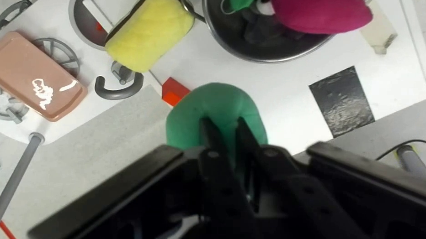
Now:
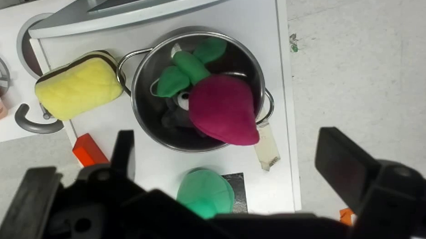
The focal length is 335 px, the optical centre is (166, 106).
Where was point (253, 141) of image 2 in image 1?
[365, 20]
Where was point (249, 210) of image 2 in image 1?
[372, 105]
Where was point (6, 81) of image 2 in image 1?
[75, 62]
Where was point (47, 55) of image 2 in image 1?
[105, 12]
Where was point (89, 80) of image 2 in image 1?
[156, 19]
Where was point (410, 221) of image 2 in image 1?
on the gripper
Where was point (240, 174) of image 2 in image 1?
[351, 68]
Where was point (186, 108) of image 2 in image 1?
[271, 12]
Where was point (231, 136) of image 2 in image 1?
[337, 23]
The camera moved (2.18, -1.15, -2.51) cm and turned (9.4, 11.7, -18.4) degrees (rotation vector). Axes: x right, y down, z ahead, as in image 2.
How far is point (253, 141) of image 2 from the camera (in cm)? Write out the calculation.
Match in image 1: (365, 20)
Lens distortion: small
Without the rotation = (365, 20) rotated by (-9.4, -11.7, 18.4) degrees = (287, 131)
Parallax in x = 287 - 253 = 34 px
Pixels from centre = 287 - 166 = 121 px
Depth = (focal length * move right - pixels from centre * move ahead) / parallax = (335 * 2.18 - 121 * (-2.51)) / 34 = (730.3 - (-303.71)) / 34 = 1034.01 / 34 = 30.4 cm
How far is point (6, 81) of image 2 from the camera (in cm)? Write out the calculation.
Match in image 1: (75, 62)
Lens distortion: small
Without the rotation = (75, 62) rotated by (-9.4, -11.7, 18.4) degrees = (11, 76)
Parallax in x = 11 - 6 = 5 px, too small to triangulate
Estimated depth ~ 75.0 cm
